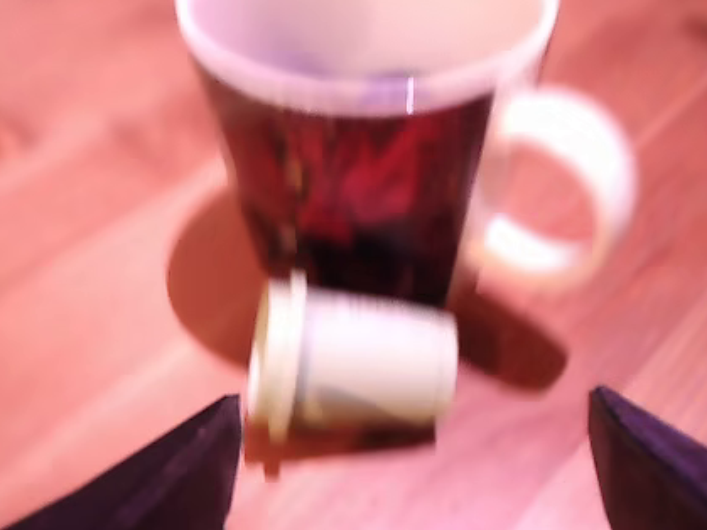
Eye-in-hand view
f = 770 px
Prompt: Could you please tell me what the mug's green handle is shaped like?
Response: The handle is white, and it's a rounded loop.

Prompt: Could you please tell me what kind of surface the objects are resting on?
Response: They are resting on a reddish wooden surface.

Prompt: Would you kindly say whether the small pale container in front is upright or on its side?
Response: Lying on its side.

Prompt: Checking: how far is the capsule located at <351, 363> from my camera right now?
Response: 16.7 cm.

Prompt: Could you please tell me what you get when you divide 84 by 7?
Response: Dividing 84 by 7 gives 12.

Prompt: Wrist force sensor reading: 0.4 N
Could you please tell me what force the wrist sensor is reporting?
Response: The wrist sensor is reporting a force of 0.4 N.

